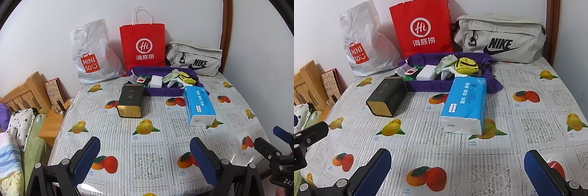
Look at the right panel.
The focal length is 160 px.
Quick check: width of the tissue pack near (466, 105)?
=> roughly 9.2 cm
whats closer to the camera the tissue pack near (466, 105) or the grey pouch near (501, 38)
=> the tissue pack
